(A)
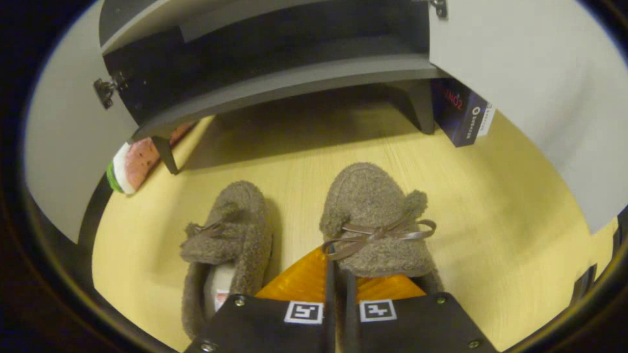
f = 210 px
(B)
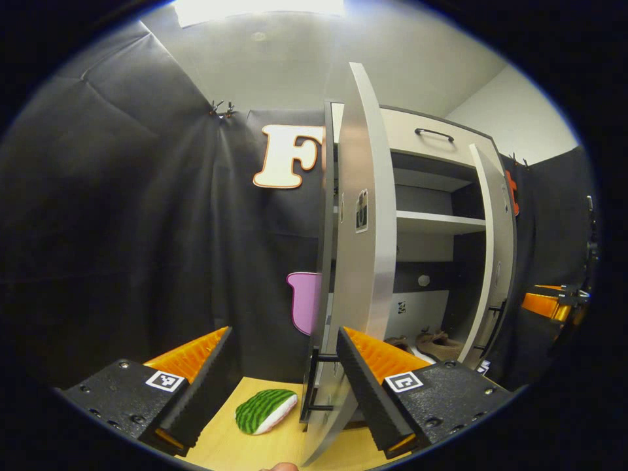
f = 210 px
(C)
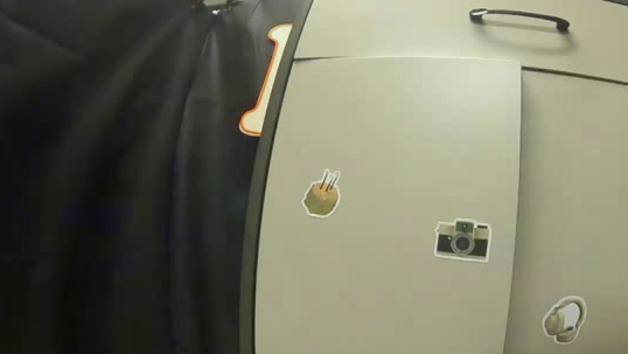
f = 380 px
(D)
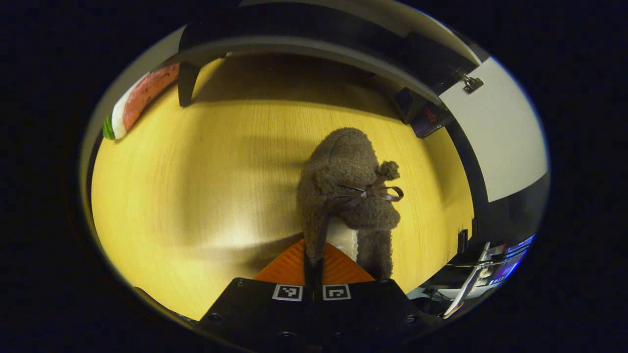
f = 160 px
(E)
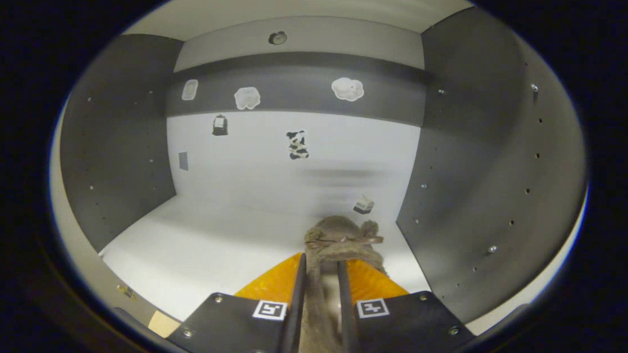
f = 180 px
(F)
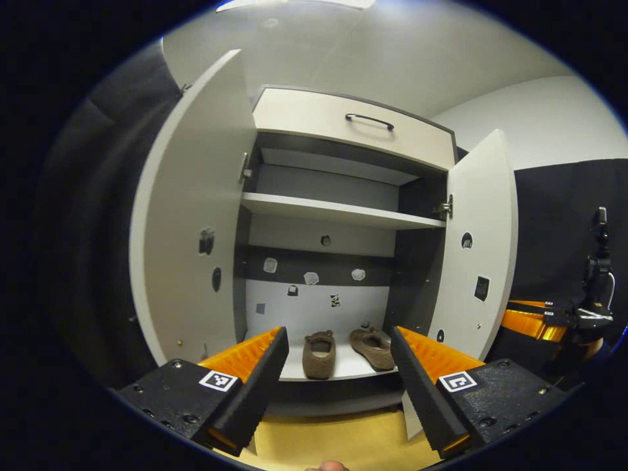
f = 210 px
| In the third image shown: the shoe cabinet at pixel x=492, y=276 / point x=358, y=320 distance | 12.5 centimeters |
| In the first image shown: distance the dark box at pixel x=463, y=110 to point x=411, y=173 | 11.6 centimeters |
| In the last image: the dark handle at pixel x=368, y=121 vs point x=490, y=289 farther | The dark handle at pixel x=368, y=121 |
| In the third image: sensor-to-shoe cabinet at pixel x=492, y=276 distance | 26.9 centimeters |
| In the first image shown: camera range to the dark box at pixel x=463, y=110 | 20.0 centimeters |
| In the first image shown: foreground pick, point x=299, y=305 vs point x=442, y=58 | Point x=299, y=305 |
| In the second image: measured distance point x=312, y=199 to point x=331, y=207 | 39.0 centimeters |
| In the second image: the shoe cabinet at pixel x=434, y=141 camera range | 41.9 centimeters |
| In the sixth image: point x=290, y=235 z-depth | 65.4 centimeters |
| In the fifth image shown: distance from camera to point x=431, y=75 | 19.5 centimeters |
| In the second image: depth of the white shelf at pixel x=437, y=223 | 46.9 centimeters |
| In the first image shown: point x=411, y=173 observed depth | 23.5 centimeters |
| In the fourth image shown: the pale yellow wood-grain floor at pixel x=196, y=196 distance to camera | 15.0 centimeters |
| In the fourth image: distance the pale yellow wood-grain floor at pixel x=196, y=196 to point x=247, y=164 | 8.0 centimeters |
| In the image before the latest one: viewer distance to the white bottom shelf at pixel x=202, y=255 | 20.7 centimeters |
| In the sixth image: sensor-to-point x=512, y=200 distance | 23.4 centimeters |
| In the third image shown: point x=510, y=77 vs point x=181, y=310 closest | Point x=510, y=77 |
